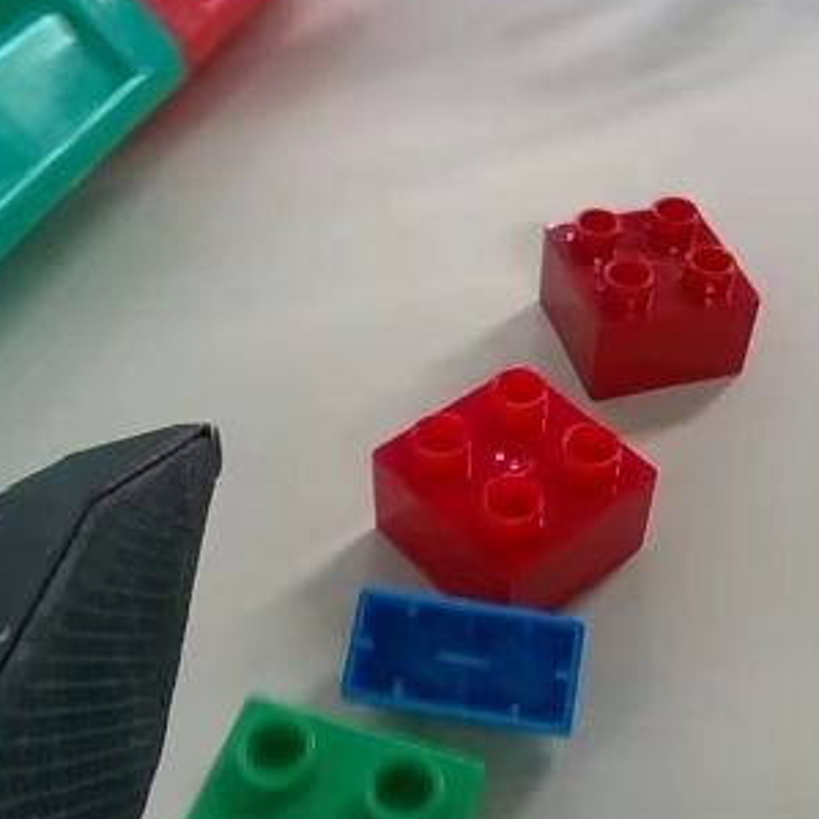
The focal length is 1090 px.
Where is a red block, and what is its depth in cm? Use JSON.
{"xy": [510, 494], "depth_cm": 16.0}
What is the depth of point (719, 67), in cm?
28.4
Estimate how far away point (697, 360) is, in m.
0.20
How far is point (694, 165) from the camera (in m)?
0.25
